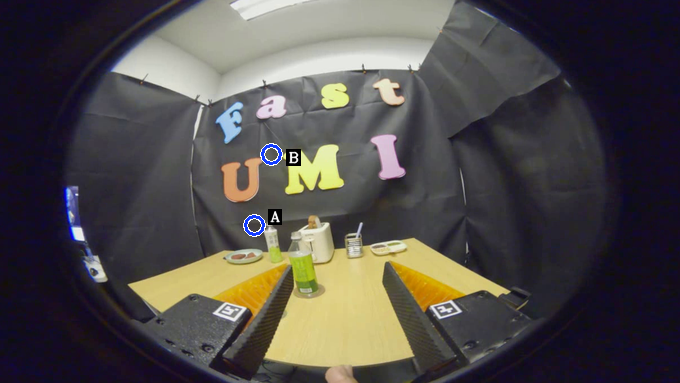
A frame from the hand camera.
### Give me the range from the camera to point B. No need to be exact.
Close to 108 centimeters.

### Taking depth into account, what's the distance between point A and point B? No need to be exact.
approx 52 centimeters

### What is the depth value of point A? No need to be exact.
102 centimeters, roughly.

